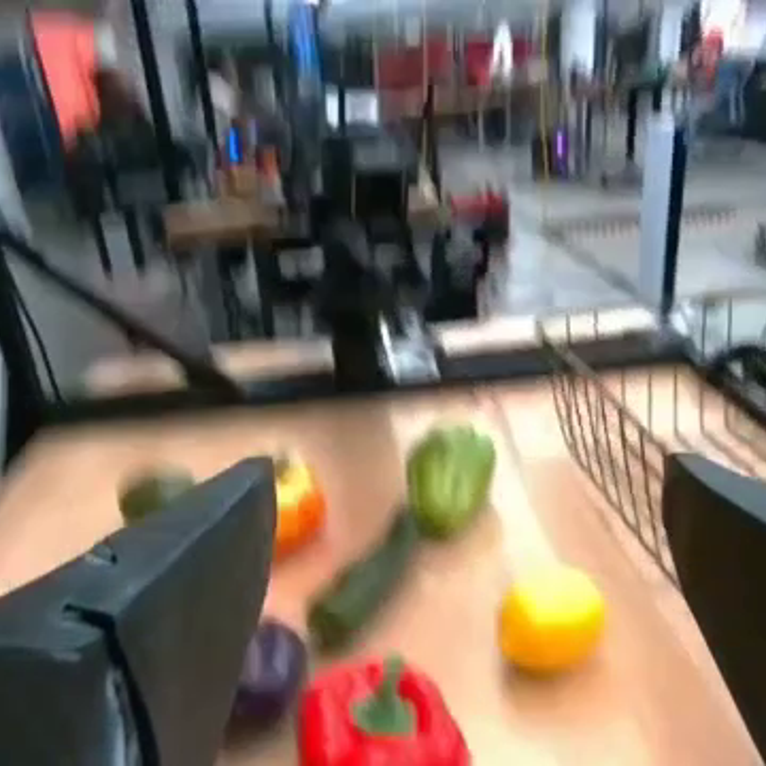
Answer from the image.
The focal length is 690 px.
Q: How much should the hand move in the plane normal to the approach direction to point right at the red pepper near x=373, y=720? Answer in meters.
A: 0.022 m left, 0.182 m down
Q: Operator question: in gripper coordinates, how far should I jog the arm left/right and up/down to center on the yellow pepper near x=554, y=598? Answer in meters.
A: 0.077 m right, 0.199 m down
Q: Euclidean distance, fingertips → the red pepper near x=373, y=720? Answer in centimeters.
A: 22.4 cm
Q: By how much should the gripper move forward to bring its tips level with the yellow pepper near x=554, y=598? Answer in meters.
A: 0.232 m
